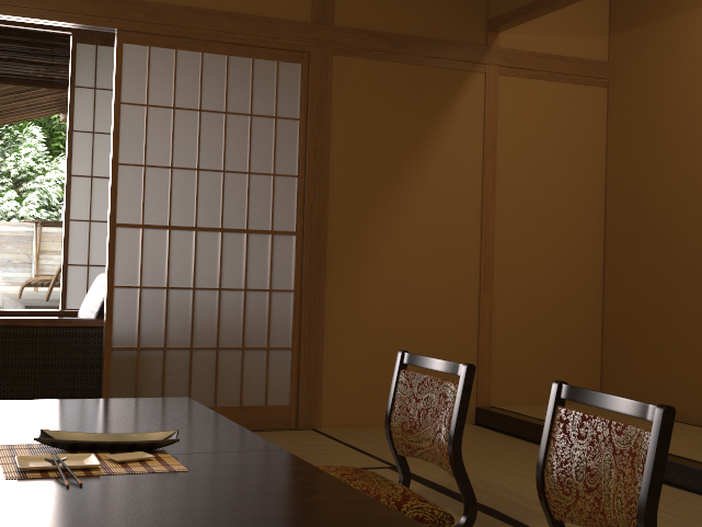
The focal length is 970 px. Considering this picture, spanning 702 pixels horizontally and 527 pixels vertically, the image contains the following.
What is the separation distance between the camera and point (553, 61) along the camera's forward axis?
5568 mm

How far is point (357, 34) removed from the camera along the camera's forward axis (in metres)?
5.07

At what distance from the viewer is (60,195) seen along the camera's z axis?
57.5 feet

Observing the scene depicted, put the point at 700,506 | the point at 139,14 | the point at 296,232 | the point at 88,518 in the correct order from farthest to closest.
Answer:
the point at 296,232 > the point at 139,14 > the point at 700,506 > the point at 88,518

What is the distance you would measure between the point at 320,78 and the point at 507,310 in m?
1.67

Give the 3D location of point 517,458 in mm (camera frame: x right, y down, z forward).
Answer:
(745, 874, 4427)

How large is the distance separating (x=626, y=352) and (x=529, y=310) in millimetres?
587

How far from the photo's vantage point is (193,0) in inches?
186

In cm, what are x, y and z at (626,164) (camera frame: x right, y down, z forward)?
(156, -56, 557)

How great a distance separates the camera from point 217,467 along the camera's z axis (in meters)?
2.26

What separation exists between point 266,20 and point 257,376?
4.11m

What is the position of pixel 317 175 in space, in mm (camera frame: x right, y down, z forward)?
(-176, -452, 4992)

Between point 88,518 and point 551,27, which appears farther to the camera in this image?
point 551,27

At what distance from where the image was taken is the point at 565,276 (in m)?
5.63

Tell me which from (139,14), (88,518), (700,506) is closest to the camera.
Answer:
(88,518)

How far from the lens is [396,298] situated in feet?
17.0

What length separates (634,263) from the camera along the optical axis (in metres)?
5.49

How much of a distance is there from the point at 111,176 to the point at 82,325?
808mm

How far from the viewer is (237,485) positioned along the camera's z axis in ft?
6.82

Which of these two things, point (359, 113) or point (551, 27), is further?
point (551, 27)

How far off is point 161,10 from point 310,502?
130 inches

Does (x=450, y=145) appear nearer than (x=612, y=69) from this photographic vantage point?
Yes

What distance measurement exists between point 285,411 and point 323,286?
26.2 inches
